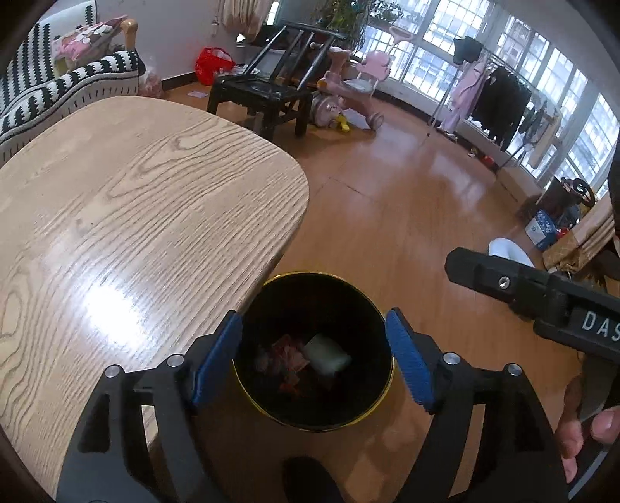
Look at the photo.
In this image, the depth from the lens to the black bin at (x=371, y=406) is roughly 0.268 metres.
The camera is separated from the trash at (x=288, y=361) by 0.465 metres.
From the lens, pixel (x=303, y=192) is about 0.198 metres away.
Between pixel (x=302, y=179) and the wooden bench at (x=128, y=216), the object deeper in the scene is pixel (x=302, y=179).
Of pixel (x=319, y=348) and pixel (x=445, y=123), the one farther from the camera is pixel (x=445, y=123).
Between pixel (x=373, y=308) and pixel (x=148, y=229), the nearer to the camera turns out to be pixel (x=148, y=229).
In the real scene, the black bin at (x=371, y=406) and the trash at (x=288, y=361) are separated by 0.237 metres, point to point.
